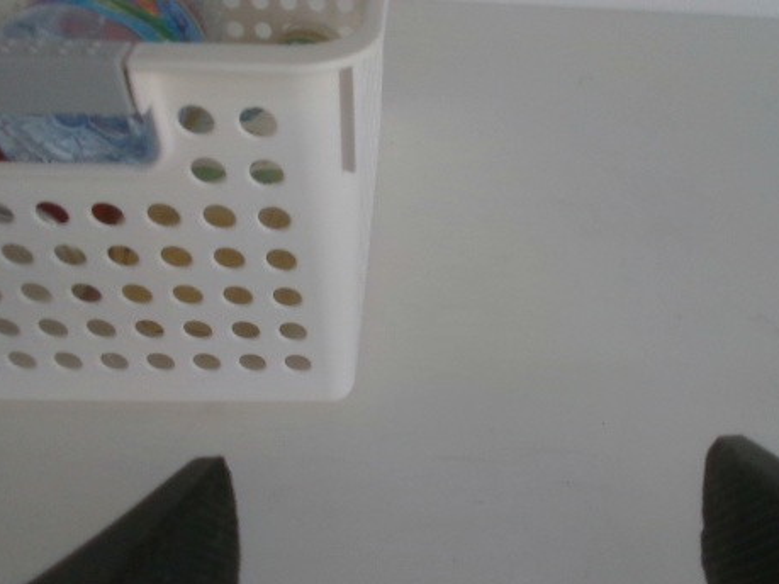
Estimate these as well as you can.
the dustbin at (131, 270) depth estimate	224 mm
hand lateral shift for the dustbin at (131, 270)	left: 97 mm
